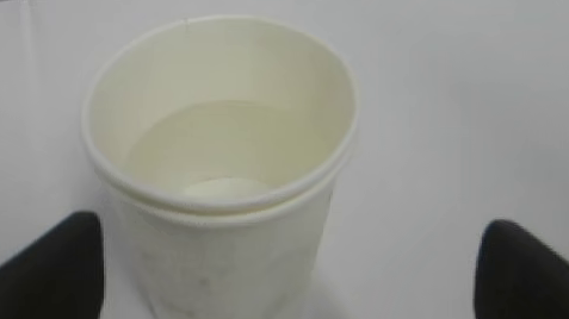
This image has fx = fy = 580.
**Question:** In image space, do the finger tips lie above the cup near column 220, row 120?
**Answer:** No.

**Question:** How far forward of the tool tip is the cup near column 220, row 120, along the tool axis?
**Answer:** Looks like 7.9 centimetres.

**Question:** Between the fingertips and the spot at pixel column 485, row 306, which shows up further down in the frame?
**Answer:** The spot at pixel column 485, row 306 is further down in the frame.

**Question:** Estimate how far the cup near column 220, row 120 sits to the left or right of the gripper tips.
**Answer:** For the cup near column 220, row 120: 2.5 centimetres left.

